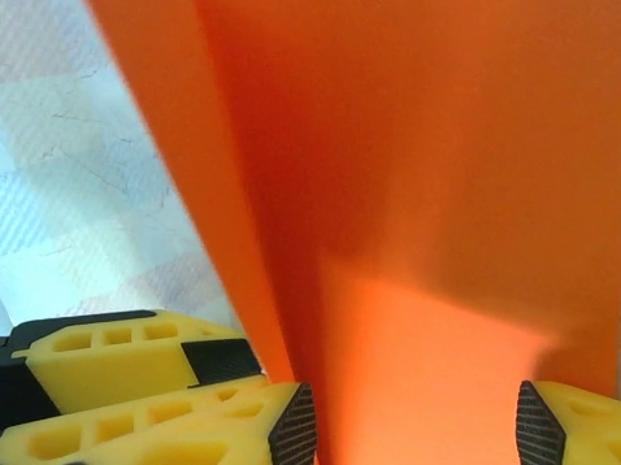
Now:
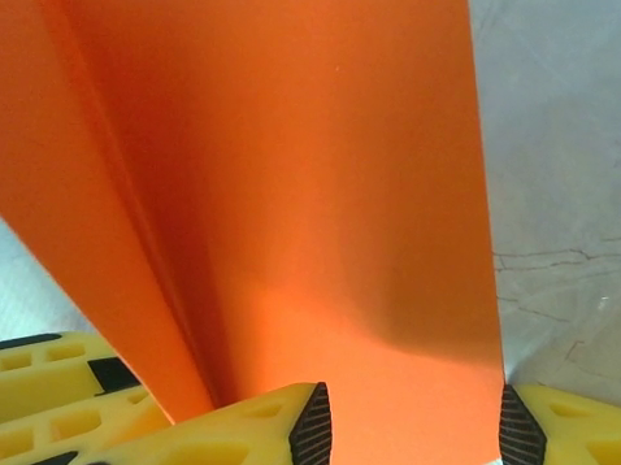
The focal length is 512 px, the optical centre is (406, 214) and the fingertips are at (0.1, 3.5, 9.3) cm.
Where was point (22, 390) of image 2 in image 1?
[123, 369]
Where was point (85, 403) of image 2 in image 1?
[179, 394]
